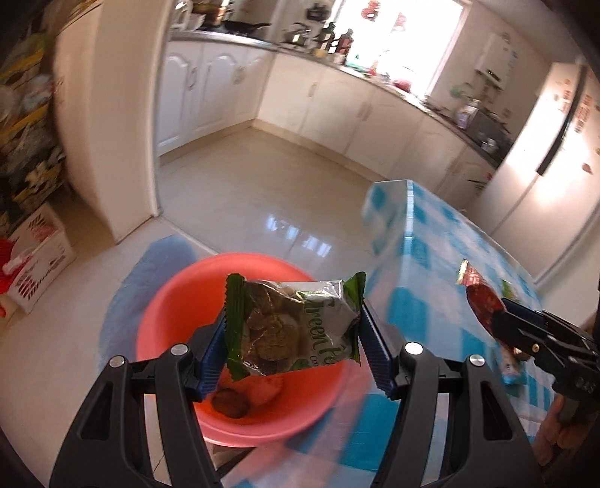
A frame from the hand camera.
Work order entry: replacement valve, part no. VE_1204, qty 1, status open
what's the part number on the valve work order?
The part number is VE_1204.
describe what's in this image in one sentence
A gripper holds a green and clear snack packet over a red-orange plastic basin, with a checked tablecloth to the right and white cabinets behind.
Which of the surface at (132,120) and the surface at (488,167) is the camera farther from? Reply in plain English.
I think the surface at (488,167).
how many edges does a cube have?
12 edges
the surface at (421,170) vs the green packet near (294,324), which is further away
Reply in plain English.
the surface at (421,170)
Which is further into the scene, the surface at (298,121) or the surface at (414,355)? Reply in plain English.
The surface at (298,121) sits farther back.
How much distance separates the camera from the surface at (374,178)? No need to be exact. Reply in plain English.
About 1.8 metres.
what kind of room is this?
A home kitchen
